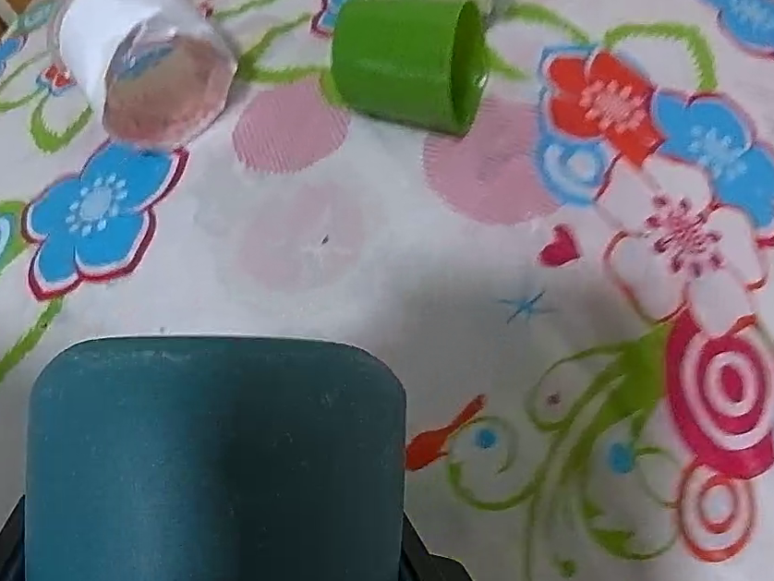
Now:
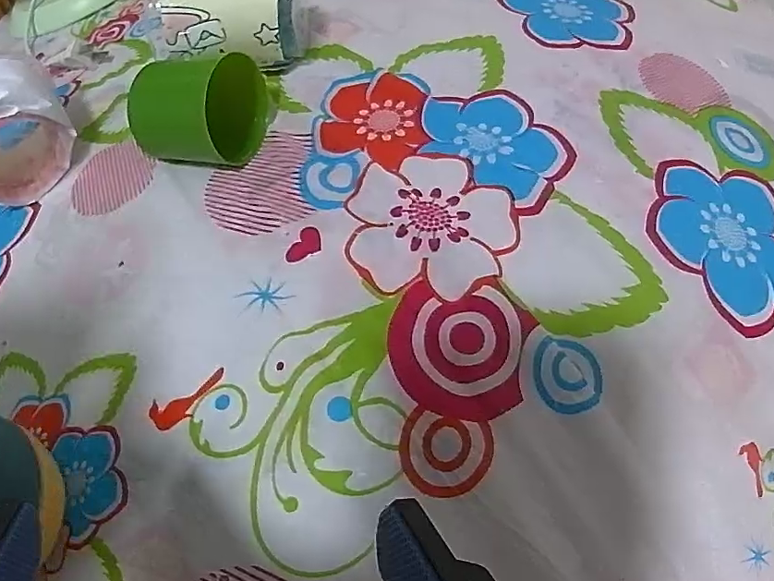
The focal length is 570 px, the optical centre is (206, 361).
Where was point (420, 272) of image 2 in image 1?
[683, 299]
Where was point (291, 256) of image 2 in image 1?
[547, 259]
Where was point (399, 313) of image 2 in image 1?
[670, 347]
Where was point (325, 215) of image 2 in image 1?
[576, 213]
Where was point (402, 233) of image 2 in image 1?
[660, 249]
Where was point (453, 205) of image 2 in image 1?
[702, 223]
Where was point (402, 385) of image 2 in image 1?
[678, 434]
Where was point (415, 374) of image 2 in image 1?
[689, 422]
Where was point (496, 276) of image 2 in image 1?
[754, 315]
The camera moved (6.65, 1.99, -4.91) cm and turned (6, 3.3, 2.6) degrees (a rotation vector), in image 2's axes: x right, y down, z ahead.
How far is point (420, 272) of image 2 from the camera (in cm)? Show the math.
In image 1: (683, 299)
Lens distortion: too large to triangulate
Estimated depth ≈ 19.2 cm
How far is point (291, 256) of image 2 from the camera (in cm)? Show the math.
In image 1: (547, 259)
Lens distortion: too large to triangulate
Estimated depth ≈ 21.6 cm
